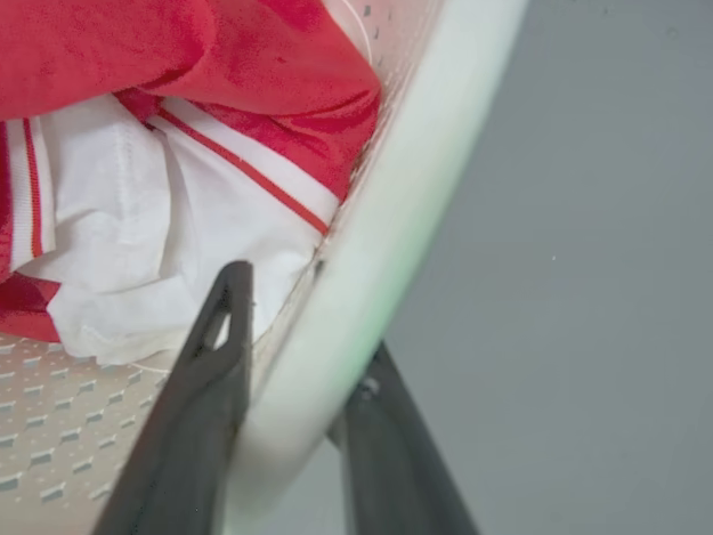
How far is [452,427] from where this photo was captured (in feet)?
1.336

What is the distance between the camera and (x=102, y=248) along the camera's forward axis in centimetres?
21.4

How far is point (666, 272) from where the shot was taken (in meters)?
0.422

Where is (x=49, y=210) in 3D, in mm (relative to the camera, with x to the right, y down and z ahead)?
(-118, -22, 202)

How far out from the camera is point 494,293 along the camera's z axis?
41.0 cm

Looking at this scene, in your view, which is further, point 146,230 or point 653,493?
point 653,493

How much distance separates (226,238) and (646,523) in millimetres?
368

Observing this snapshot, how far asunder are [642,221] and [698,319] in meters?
0.079

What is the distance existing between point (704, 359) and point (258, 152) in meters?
0.360

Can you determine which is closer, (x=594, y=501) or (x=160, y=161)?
(x=160, y=161)

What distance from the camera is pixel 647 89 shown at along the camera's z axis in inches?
16.39

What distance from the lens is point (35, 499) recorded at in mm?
156

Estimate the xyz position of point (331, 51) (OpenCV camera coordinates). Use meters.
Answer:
(-0.011, -0.089, 0.228)

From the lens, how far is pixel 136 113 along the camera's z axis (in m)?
0.220

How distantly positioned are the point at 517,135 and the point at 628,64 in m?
0.093

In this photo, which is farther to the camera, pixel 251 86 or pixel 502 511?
pixel 502 511

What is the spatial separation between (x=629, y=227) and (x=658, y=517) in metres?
0.201

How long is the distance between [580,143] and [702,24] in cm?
12.2

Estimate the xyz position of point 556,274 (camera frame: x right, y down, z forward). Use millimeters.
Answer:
(136, 4, 414)

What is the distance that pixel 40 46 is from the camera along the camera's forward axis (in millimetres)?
175

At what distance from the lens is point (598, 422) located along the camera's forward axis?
41.7 centimetres
